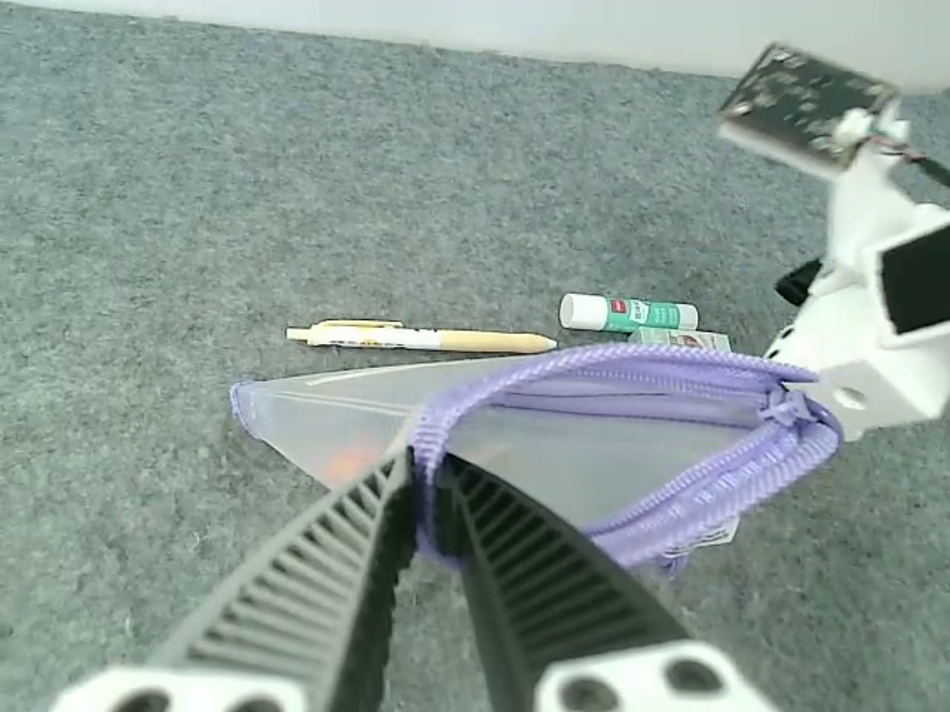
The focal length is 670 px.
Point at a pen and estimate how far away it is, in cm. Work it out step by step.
Pixel: (337, 333)
Edge pixels: (287, 330), (555, 342)
Size in the image = √((555 - 287)² + (342 - 330)²) = 268 px
Real size ≈ 14.5 cm
Depth = focal length × real size / size in the image = 670 × 14.5 / 268 = 36.2 cm
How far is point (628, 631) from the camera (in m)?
0.084
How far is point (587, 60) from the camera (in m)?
0.507
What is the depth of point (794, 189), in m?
0.504
